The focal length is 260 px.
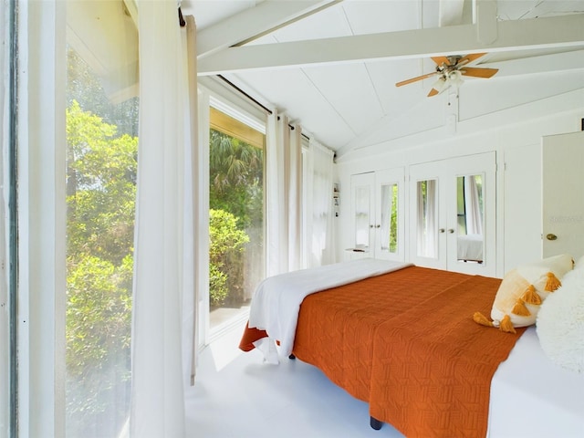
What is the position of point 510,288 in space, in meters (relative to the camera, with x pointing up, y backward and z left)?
(-0.31, -1.17, -0.98)

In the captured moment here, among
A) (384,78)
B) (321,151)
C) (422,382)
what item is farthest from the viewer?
(321,151)

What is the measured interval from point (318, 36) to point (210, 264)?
215 cm

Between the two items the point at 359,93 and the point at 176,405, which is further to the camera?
the point at 359,93

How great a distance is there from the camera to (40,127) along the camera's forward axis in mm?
538

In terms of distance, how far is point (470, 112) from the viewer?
318 cm

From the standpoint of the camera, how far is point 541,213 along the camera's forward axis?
2480mm

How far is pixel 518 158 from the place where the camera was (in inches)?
111

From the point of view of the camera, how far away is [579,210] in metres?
2.24

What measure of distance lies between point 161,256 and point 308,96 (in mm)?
2477

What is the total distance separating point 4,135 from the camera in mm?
475

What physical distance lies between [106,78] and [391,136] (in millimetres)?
3701

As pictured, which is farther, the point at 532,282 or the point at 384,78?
the point at 384,78

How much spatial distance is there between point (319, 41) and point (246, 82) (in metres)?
0.93

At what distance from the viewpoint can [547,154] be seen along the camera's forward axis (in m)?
2.35

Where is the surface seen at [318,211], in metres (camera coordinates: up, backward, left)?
(0.12, -3.93, -0.39)

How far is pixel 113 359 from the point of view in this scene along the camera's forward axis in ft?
2.95

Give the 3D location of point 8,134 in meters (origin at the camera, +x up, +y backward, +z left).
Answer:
(0.16, -0.48, 0.52)

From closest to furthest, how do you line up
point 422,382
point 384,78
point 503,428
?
point 503,428 → point 422,382 → point 384,78

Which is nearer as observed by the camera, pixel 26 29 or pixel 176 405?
pixel 26 29

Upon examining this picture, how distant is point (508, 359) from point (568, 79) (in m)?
3.15

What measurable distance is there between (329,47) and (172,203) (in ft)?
4.71

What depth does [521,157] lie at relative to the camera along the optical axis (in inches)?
111
